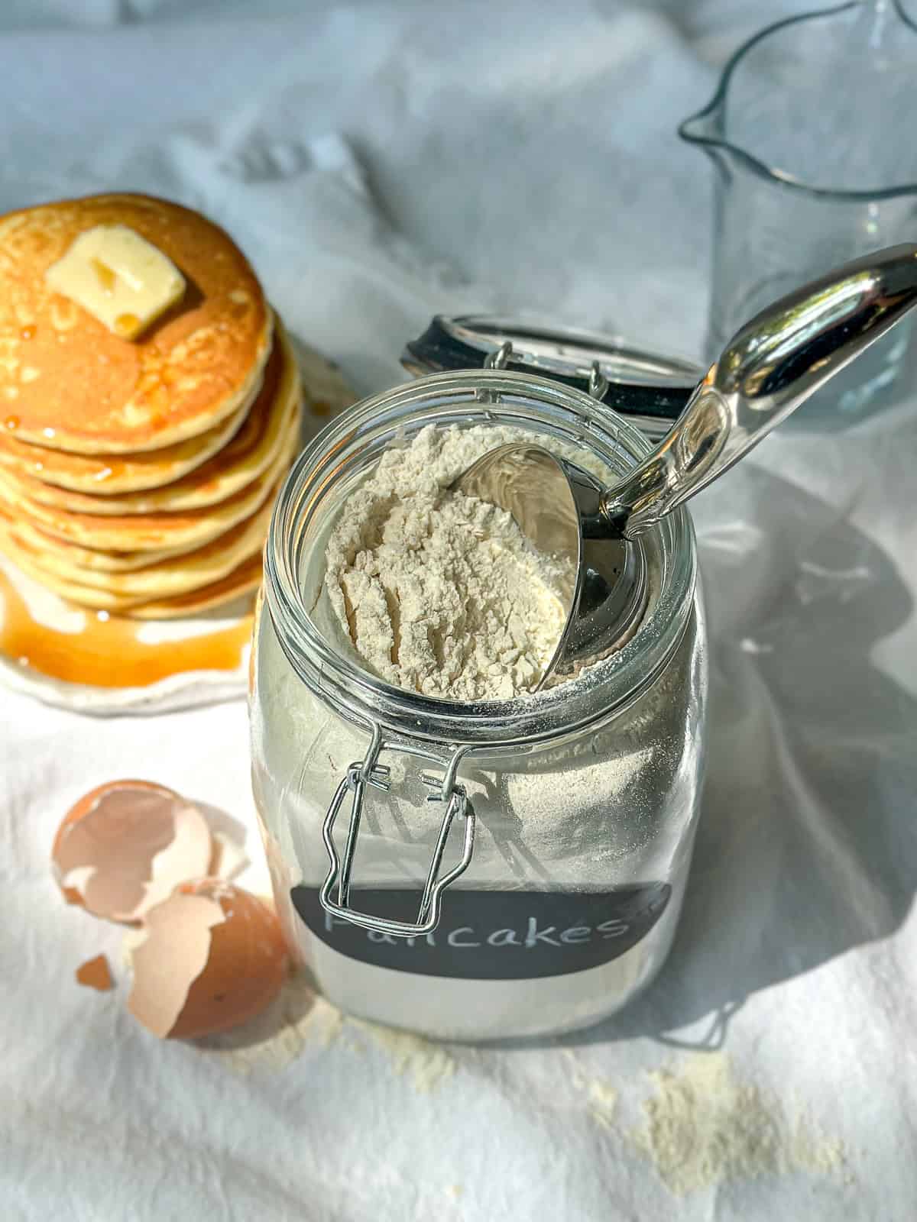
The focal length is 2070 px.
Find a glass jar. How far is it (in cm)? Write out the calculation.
Position in the image: (476, 771)
Edge pixels: (442, 376), (500, 1036)
Apparent size = √((500 − 442)² + (1036 − 376)²) = 663 px
Physical size ≈ 16.4 cm
Depth = focal length × physical size / apparent size = 2070 × 16.4 / 663 = 51.2 cm
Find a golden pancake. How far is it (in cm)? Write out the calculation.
Position in the image: (214, 468)
Edge pixels: (30, 500), (297, 407)
Apparent size = √((297 − 30)² + (500 − 407)²) = 283 px
Physical size ≈ 8.6 cm
Depth = focal length × physical size / apparent size = 2070 × 8.6 / 283 = 62.9 cm
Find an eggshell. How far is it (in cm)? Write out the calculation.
Position in the image: (128, 848)
Edge pixels: (56, 875), (205, 820)
Apparent size = √((205 − 56)² + (875 − 820)²) = 159 px
Physical size ≈ 4.7 cm
Depth = focal length × physical size / apparent size = 2070 × 4.7 / 159 = 61.2 cm
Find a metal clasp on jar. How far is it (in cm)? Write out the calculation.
Position in the image: (380, 780)
Edge pixels: (373, 929), (417, 748)
Apparent size = √((417 − 373)² + (929 − 748)²) = 186 px
Physical size ≈ 4.3 cm
Depth = focal length × physical size / apparent size = 2070 × 4.3 / 186 = 47.9 cm
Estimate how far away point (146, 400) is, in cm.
60.6
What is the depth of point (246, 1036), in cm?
60.0
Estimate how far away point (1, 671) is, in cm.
64.4
